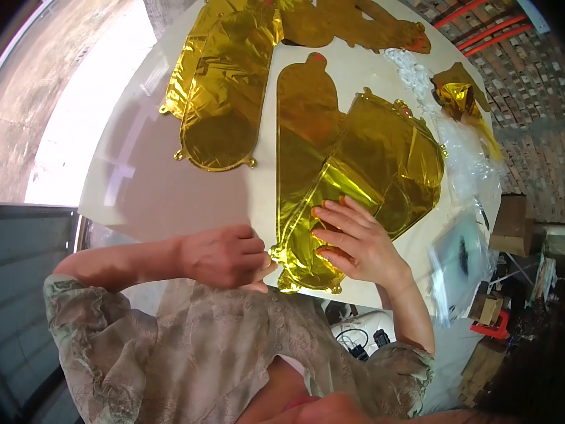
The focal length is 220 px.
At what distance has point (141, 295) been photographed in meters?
0.98

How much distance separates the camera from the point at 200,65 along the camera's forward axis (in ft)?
0.95

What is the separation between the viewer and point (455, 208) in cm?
40.4

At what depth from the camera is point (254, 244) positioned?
254mm

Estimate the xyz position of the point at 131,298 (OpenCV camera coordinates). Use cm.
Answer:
(-91.3, 50.3, 100.5)

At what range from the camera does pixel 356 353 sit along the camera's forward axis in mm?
685

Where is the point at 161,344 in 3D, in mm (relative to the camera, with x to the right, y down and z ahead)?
(-136, 146, 183)

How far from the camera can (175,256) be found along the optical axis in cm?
24.4

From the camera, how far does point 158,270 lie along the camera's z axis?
23.5 centimetres

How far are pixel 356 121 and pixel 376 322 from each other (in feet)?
2.54

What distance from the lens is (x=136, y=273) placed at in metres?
0.22

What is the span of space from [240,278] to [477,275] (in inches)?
25.15

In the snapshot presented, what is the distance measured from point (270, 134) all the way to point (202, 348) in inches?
11.96

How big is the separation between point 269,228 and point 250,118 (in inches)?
6.71

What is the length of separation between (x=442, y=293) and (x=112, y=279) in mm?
617

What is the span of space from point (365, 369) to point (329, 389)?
0.322 feet

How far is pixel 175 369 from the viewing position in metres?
0.16

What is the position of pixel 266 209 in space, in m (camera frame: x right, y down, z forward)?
(-0.023, -0.004, 0.317)
